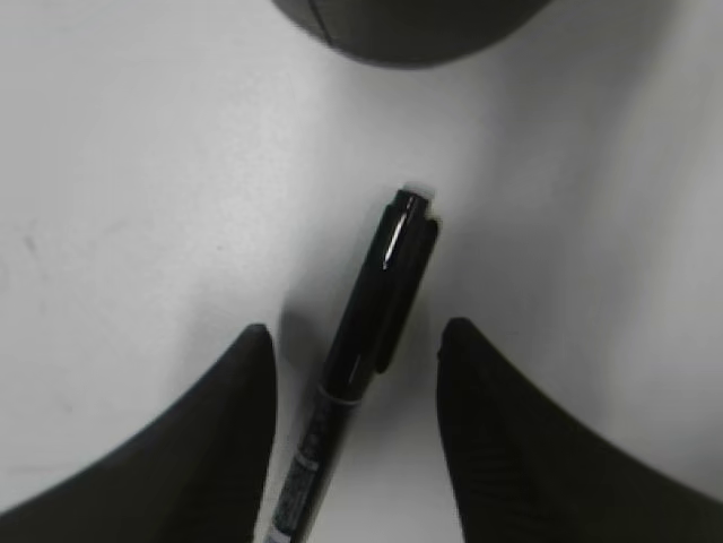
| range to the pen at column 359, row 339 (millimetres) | 125 |
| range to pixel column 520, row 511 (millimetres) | 70 |
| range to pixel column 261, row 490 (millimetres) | 110 |
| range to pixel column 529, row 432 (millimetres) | 77 |
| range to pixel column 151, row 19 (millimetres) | 119 |
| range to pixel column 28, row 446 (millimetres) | 139 |
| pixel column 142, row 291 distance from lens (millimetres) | 131 |
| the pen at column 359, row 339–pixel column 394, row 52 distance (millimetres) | 63 |
